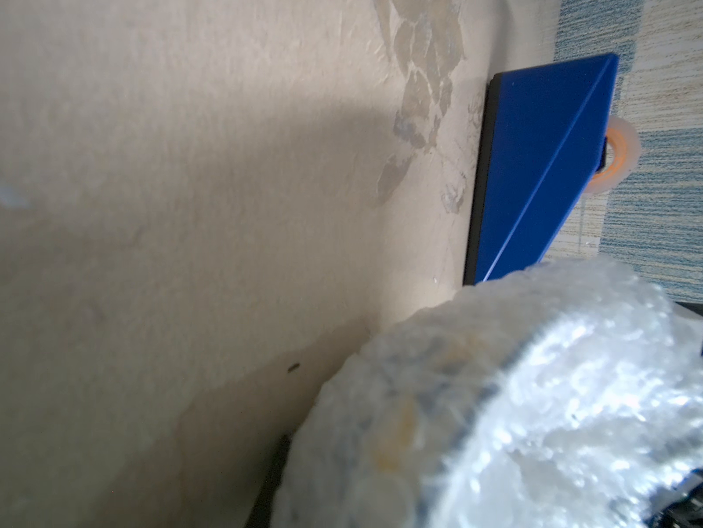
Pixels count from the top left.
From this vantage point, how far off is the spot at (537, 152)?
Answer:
Looks like 20.9 cm.
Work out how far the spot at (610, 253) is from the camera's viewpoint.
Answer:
It's roughly 56.7 cm from the lens.
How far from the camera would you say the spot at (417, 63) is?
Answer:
About 11.9 cm.
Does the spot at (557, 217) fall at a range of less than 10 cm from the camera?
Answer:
nope
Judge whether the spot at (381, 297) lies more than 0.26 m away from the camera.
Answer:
nope
